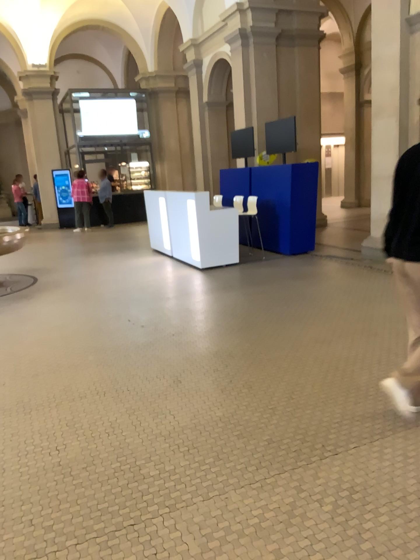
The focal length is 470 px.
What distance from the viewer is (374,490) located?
82.4 inches

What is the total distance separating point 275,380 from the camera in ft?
10.6

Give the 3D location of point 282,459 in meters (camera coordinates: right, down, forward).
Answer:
(0.36, 0.90, 2.35)

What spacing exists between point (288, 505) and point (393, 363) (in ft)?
5.57

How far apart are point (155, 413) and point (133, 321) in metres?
1.94

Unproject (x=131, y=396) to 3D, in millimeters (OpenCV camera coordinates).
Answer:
(-530, 783, 3133)

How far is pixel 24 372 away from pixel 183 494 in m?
2.04

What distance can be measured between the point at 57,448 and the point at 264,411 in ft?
3.94

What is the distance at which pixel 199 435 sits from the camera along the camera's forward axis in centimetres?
261

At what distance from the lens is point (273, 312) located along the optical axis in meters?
4.72

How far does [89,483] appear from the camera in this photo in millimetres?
2262

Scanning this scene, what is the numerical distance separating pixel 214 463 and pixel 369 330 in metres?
2.20

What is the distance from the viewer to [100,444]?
102 inches

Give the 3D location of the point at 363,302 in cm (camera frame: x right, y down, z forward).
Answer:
(156, 24, 482)

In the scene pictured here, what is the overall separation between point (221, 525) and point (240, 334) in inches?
91.0

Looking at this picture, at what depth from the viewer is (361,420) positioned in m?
2.65

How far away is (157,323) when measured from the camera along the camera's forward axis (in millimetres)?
4633

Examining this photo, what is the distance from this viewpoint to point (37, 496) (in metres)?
2.20
